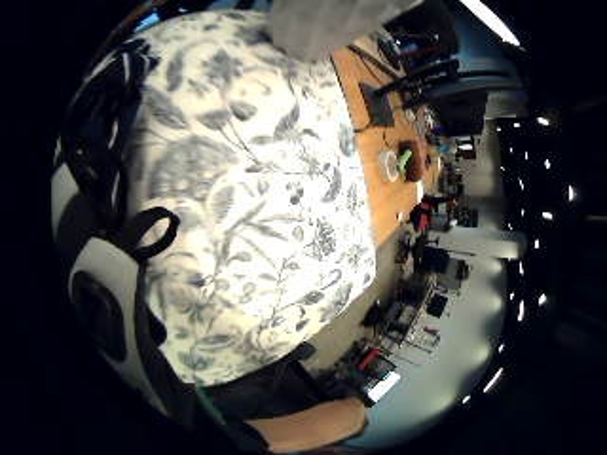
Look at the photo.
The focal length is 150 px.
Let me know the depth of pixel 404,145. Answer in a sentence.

Relative to the camera, pixel 404,145 sits at a depth of 23.1 inches.

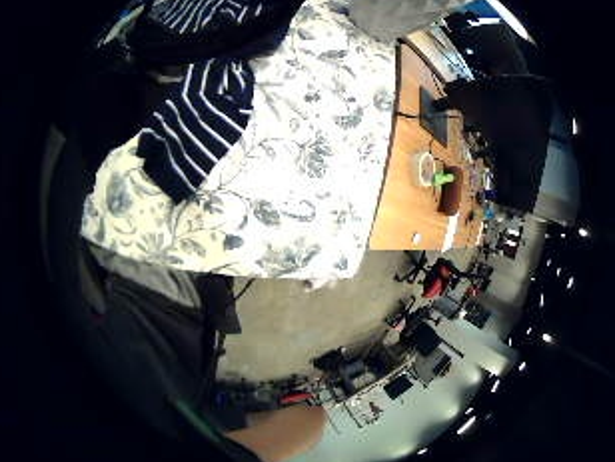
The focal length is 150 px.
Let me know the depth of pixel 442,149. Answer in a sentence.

Relative to the camera, pixel 442,149 sits at a depth of 15.9 inches.

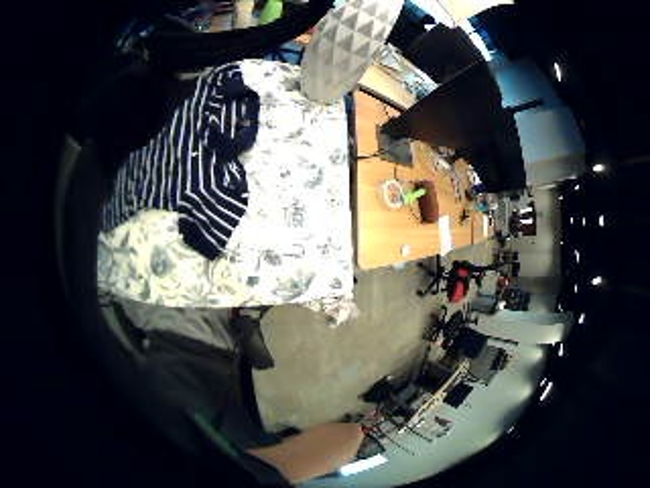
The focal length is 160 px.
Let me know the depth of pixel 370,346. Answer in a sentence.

Relative to the camera, pixel 370,346 sits at a depth of 47.2 inches.

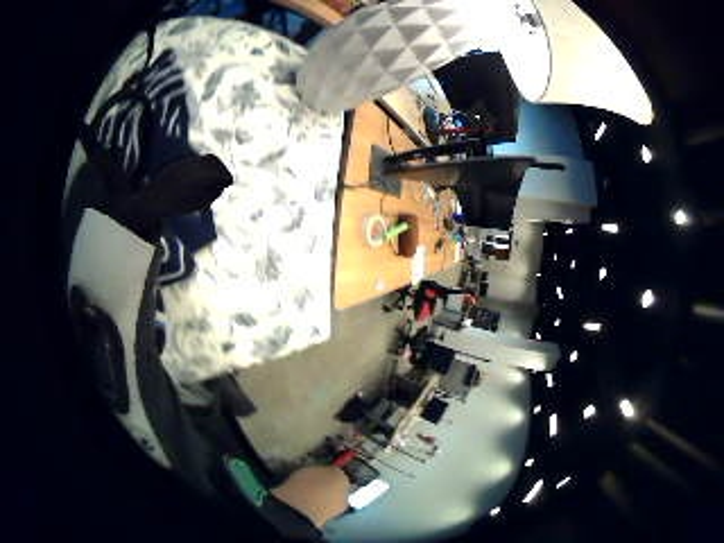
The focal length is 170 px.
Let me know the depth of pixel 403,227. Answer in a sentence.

Relative to the camera, pixel 403,227 sits at a depth of 28.3 inches.

